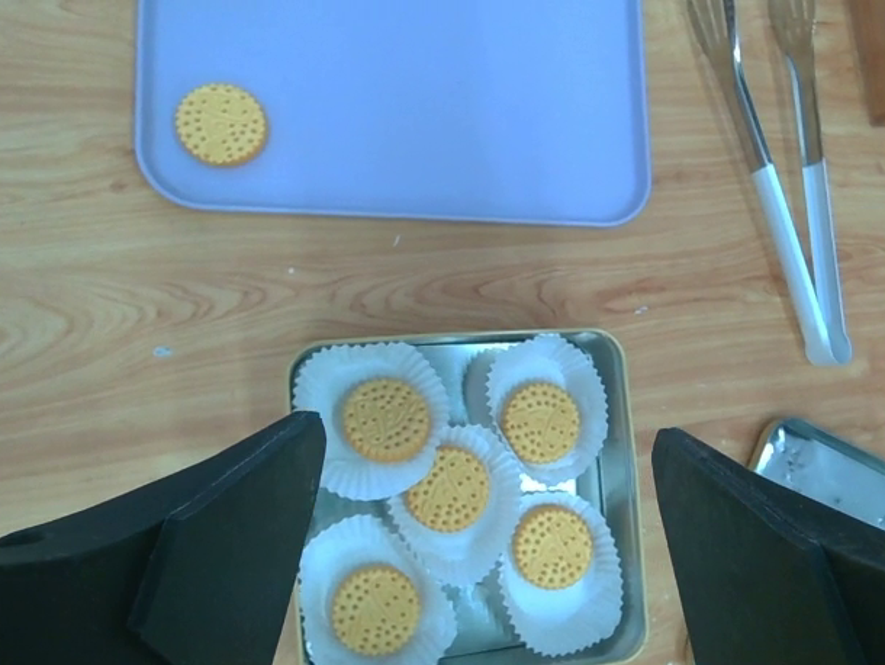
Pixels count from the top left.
From the camera's view, does the white paper liner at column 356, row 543 sit left or right of the gripper?

left

Should the gripper move right or left so that it ends up farther from the cookie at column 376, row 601?

right

To bring the white paper liner over to the lilac tray at column 457, row 109, does the robot need to move it down or up in the image?

up

From the camera's perspective, does the hand sit right or left of the lilac tray at column 457, row 109?

right

To put the cookie at the lilac tray at column 457, row 109, which way in the frame must it move? Answer with up or down.

up

